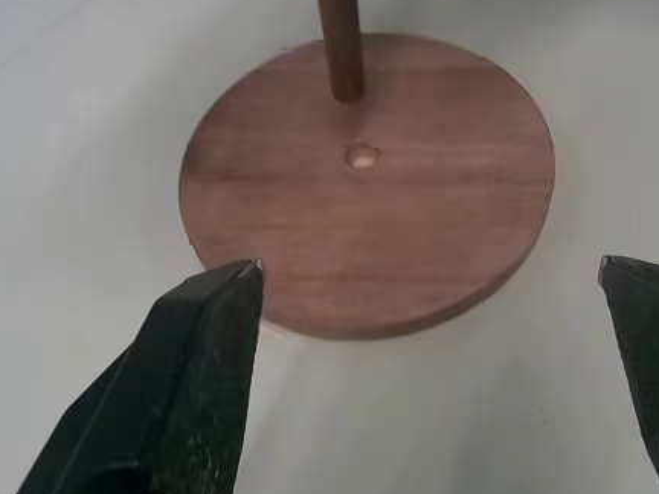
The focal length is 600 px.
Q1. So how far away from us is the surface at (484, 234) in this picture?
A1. Its depth is about 20.3 centimetres.

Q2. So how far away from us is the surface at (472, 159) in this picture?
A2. Its depth is about 22.0 centimetres.

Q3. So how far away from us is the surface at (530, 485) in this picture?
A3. Its depth is about 16.3 centimetres.

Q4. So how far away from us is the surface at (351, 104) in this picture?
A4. Its depth is about 24.4 centimetres.

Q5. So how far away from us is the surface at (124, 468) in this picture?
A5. Its depth is about 5.9 centimetres.

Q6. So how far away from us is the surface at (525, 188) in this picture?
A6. Its depth is about 21.0 centimetres.

